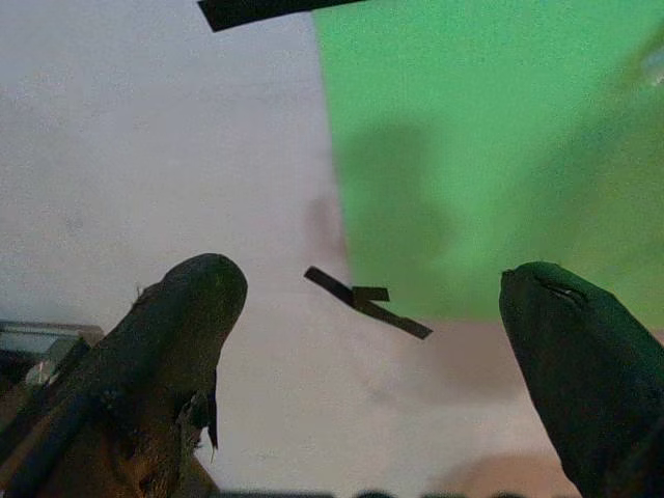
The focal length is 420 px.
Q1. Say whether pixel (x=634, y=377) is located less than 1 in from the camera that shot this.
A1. No

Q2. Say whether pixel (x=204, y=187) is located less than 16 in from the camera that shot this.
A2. Yes

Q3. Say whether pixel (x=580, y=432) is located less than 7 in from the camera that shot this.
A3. Yes

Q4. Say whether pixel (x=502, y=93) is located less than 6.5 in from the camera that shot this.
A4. No

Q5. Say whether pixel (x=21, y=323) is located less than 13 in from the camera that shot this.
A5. No

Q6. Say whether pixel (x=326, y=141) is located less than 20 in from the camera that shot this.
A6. Yes

